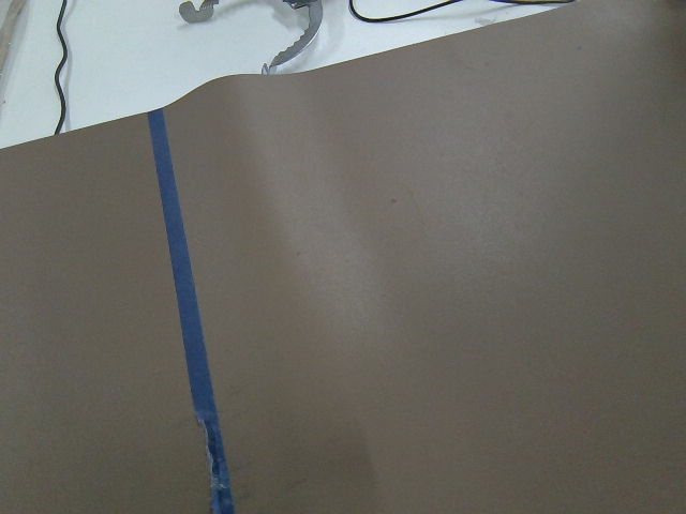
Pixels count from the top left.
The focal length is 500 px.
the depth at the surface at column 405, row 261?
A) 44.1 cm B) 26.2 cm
B) 26.2 cm
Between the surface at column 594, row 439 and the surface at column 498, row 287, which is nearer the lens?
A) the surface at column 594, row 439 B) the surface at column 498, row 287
A) the surface at column 594, row 439
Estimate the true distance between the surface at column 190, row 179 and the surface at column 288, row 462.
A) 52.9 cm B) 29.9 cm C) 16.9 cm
C) 16.9 cm
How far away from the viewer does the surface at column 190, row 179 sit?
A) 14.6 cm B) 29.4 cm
B) 29.4 cm
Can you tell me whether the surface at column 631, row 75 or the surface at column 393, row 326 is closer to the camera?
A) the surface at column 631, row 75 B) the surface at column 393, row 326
B) the surface at column 393, row 326
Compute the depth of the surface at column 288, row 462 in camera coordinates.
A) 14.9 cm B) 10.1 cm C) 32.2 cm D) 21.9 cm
D) 21.9 cm
